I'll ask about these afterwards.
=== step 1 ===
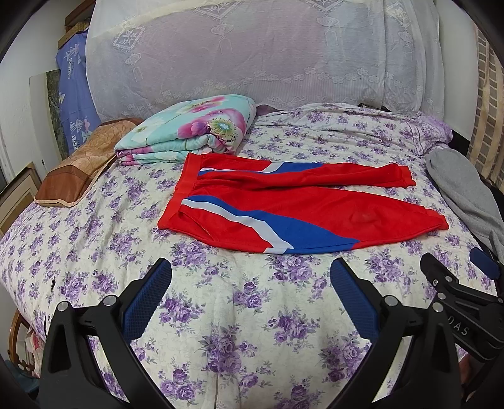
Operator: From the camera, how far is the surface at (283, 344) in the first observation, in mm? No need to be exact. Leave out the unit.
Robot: 186
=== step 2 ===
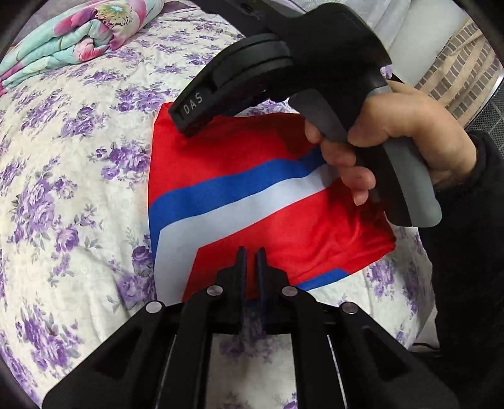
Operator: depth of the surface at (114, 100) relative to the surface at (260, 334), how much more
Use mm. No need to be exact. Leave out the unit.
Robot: 46
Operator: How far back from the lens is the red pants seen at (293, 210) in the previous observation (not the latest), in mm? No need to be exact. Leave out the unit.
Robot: 370
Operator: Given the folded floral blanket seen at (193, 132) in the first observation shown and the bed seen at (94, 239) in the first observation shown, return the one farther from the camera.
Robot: folded floral blanket
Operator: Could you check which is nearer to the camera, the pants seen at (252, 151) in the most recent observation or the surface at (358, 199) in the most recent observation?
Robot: surface at (358, 199) in the most recent observation
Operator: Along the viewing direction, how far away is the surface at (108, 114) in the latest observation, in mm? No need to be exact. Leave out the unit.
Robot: 143
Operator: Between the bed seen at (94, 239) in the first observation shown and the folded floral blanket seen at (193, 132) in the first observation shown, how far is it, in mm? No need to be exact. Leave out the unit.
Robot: 370
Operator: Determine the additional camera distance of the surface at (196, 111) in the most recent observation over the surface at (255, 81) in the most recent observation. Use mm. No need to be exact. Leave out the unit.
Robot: 25
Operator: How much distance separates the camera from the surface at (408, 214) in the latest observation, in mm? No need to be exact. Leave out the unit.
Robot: 90
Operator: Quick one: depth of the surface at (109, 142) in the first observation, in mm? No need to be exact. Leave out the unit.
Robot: 611
